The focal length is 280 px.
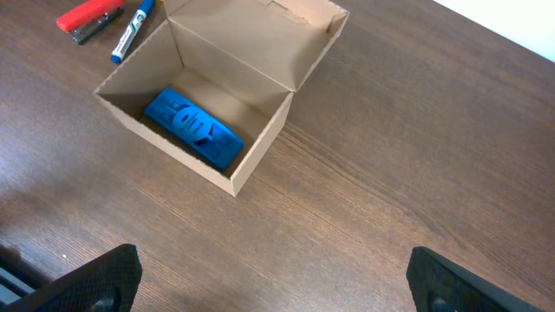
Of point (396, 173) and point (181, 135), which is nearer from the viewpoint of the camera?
point (181, 135)

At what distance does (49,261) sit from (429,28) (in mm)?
711

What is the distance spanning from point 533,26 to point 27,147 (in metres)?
0.857

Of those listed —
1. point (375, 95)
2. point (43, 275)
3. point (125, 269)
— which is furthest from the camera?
point (375, 95)

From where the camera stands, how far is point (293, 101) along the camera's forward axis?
0.453m

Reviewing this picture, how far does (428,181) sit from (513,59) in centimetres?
31.9

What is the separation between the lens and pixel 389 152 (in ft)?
1.451

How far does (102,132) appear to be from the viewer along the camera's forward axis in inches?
16.07

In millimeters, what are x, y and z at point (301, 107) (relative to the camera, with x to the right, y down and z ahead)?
(42, -77, 452)

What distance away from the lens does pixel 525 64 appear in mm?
523

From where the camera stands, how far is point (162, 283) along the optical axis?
1.169 ft

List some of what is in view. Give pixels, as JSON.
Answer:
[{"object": "container", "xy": [265, 143]}]

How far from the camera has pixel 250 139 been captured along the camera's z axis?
42.6 centimetres

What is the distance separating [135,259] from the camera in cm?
9.4

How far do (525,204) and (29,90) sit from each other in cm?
78.1

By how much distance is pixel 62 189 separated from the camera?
379mm

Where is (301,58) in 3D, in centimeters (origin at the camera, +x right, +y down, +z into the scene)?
(3.5, -12.8, 37.1)

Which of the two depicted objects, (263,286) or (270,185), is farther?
(270,185)
